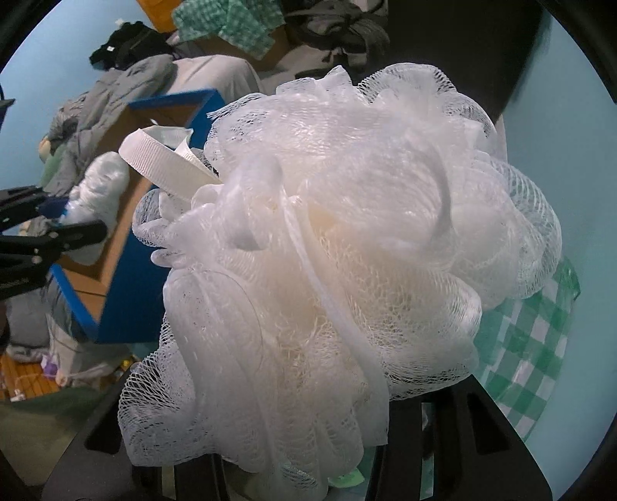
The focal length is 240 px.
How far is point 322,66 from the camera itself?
130.4cm

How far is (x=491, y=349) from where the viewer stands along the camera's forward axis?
0.190m

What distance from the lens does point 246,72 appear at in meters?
0.920

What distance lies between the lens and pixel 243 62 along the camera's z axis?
2.926ft

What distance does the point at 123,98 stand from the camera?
673mm

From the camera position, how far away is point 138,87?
68.7 cm

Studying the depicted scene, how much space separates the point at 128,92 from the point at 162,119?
2.656ft

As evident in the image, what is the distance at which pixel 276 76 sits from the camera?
135.6 centimetres

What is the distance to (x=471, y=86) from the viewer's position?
52.7cm

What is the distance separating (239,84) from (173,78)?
0.390 meters

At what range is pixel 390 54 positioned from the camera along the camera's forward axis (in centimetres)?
61.8

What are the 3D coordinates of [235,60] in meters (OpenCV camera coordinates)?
(-0.308, -0.921, 0.860)

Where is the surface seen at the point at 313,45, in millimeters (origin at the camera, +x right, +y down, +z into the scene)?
(69, -969, 817)

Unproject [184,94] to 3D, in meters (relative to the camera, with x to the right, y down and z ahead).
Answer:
(-0.148, -0.201, 0.234)
